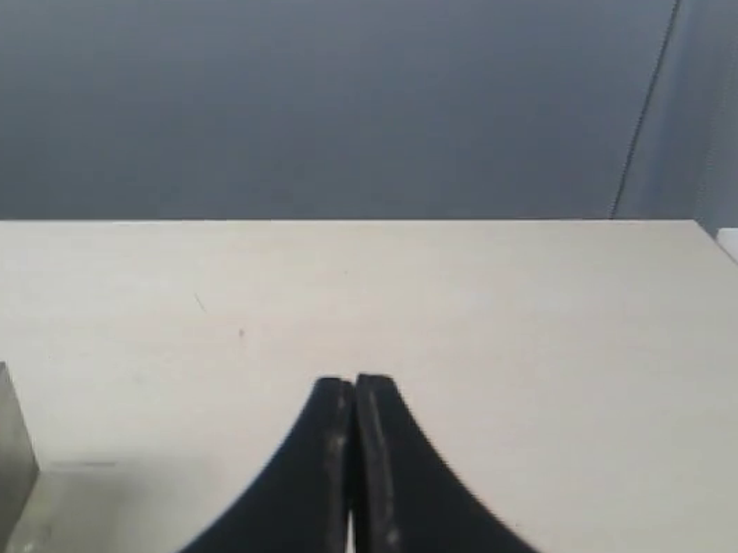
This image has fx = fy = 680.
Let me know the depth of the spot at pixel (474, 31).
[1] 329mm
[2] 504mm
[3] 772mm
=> 3
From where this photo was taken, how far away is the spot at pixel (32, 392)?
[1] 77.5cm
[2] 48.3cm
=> 2
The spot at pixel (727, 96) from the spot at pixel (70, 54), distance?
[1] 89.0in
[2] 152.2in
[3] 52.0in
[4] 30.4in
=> 4
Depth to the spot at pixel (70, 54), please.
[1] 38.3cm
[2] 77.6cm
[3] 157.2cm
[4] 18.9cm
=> 2
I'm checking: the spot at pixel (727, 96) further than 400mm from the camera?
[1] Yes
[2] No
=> 1
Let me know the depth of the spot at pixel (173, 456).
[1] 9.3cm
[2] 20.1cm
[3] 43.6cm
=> 3
